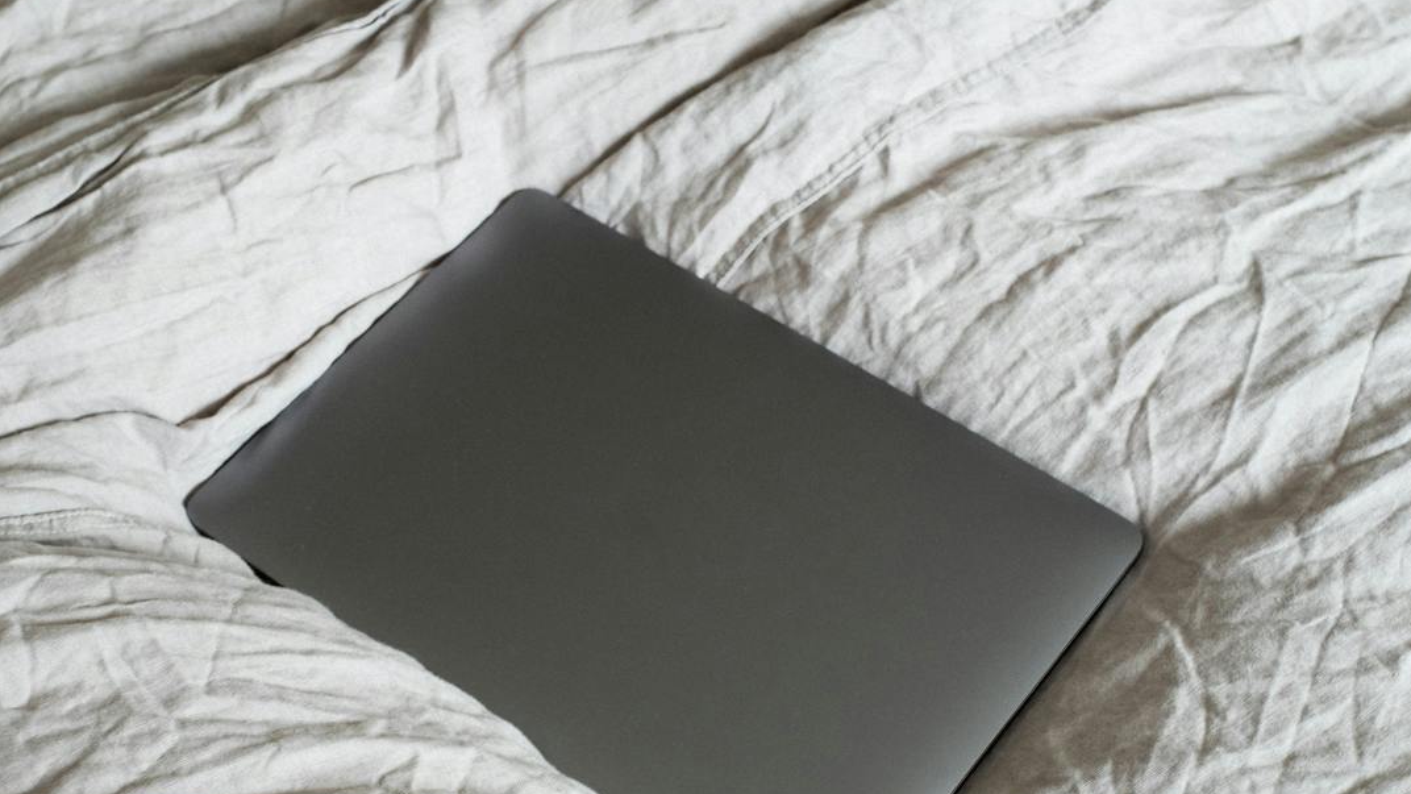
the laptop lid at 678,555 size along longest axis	296 mm.
